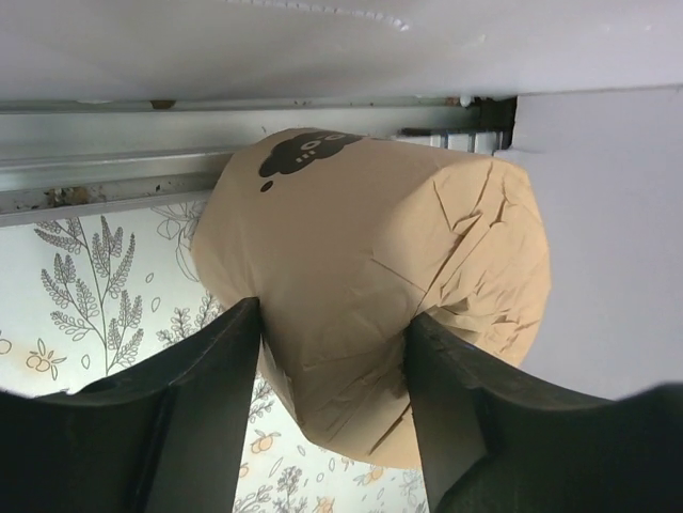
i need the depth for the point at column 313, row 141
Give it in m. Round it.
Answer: About 0.16 m.
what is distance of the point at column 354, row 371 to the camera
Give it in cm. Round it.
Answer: 12 cm or so.
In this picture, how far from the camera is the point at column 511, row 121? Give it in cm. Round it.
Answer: It's roughly 31 cm from the lens.
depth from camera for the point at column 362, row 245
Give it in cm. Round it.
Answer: Looks like 11 cm.
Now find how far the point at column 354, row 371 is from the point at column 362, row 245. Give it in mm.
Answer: 35 mm or so.
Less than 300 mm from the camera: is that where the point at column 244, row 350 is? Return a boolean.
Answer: True
